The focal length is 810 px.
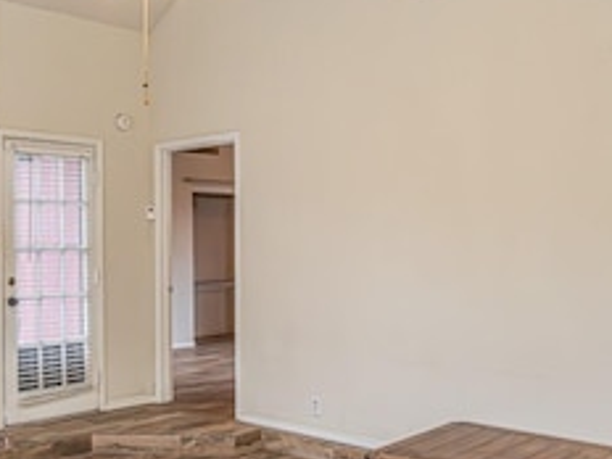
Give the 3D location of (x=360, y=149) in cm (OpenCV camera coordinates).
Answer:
(32, -52, 533)

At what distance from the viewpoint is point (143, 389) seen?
6443 millimetres

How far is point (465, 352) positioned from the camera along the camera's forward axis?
4920 mm

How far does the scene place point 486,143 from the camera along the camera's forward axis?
4.81 m

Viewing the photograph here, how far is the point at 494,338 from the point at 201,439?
6.76ft

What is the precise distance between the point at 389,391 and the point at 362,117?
1.74 meters

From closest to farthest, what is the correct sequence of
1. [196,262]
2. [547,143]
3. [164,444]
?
[547,143] < [164,444] < [196,262]

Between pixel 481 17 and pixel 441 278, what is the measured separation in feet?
4.95

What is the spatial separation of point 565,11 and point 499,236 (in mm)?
1230

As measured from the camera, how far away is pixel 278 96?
225 inches

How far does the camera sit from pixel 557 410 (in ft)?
15.1

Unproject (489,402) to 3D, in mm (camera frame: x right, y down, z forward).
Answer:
(1001, 977, 4836)

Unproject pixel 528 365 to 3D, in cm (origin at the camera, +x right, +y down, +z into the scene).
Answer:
(118, 74, 469)

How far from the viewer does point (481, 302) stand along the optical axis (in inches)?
191

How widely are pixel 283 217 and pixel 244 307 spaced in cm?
74

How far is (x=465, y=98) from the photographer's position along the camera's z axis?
4.88 metres

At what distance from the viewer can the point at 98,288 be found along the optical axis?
6.11 metres

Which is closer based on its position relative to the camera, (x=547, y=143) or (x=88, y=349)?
(x=547, y=143)

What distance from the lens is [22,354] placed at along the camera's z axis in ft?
18.5

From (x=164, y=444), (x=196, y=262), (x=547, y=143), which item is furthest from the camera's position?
(x=196, y=262)

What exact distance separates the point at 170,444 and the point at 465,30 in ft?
10.6

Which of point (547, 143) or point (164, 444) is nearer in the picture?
point (547, 143)
